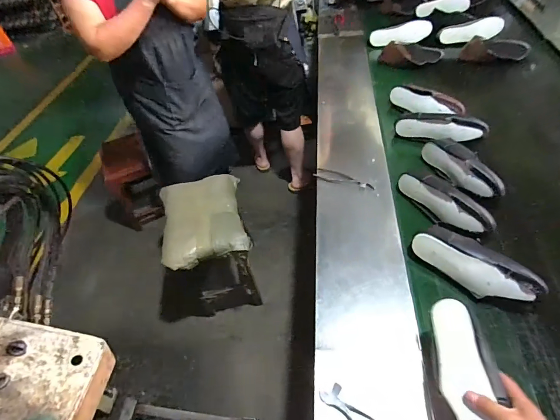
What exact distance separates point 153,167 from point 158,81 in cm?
49.3

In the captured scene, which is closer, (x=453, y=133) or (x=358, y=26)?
(x=453, y=133)

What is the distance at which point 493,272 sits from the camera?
734 millimetres

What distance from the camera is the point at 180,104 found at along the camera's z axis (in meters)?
1.484

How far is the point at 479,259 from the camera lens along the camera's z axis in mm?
751

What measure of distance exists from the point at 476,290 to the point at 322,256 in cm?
36.4

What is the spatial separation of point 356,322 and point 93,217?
1.804 meters

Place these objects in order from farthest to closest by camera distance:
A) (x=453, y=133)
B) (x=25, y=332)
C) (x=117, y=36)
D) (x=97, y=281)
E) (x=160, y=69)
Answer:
(x=97, y=281) > (x=160, y=69) > (x=117, y=36) > (x=453, y=133) > (x=25, y=332)

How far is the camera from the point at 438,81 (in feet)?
4.888

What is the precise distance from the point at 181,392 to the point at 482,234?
1.302 metres

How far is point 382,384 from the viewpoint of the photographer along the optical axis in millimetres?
662

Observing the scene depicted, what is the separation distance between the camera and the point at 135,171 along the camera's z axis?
2.029 meters

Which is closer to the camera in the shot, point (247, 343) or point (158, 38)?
point (158, 38)

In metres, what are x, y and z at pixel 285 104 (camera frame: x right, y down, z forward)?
(0.029, -0.534, 1.768)

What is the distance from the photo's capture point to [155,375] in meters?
1.485

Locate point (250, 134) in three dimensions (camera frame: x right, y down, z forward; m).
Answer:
(-0.172, -0.444, 2.070)

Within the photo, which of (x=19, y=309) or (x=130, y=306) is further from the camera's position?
(x=130, y=306)

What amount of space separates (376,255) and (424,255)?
11.4 cm

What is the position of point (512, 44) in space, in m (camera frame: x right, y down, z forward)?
(1.032, -0.734, 1.527)

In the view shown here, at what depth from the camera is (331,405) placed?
2.101ft

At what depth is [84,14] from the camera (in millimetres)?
1185

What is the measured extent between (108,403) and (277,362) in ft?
2.213

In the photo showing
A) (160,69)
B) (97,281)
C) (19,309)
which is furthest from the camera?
(97,281)
